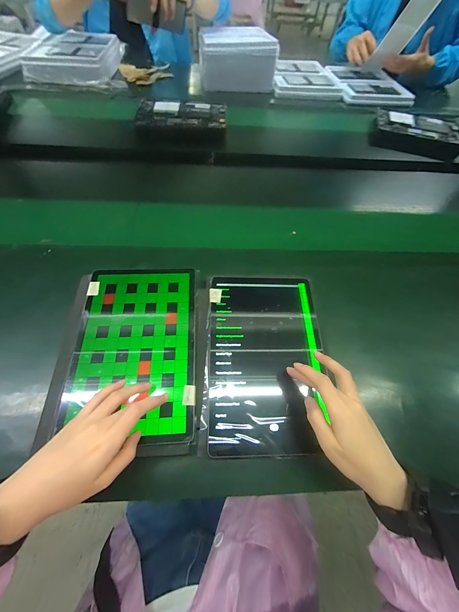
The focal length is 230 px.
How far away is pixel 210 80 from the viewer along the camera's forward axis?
2.601 feet

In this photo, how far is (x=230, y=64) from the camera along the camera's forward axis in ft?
2.47

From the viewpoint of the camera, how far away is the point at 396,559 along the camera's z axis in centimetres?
21.6

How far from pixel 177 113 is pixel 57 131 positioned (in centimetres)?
40.9

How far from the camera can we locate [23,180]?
66.7 cm

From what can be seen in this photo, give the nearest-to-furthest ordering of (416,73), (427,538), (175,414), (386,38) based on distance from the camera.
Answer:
1. (427,538)
2. (175,414)
3. (386,38)
4. (416,73)

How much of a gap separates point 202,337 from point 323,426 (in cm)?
18.8

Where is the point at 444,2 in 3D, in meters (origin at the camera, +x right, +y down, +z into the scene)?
(0.730, -1.032, 0.793)

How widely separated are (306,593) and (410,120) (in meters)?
1.16

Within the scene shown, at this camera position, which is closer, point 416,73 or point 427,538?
point 427,538

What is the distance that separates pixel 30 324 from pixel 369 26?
60.51 inches

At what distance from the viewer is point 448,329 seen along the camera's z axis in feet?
1.42

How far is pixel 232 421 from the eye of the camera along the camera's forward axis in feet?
0.98

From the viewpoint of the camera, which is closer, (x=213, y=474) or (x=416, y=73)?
(x=213, y=474)

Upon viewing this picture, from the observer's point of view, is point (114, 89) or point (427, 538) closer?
point (427, 538)

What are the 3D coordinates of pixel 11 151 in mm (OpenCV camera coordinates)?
(-559, -396, 599)

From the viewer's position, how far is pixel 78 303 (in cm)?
36.1

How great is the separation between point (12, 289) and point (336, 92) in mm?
1099

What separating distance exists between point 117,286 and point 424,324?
1.863 ft

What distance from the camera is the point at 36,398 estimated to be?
1.102ft

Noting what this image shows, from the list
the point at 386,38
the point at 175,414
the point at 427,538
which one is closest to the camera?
the point at 427,538

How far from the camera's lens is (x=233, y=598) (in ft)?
0.99

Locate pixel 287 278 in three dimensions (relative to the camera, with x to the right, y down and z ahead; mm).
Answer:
(98, -47, 396)
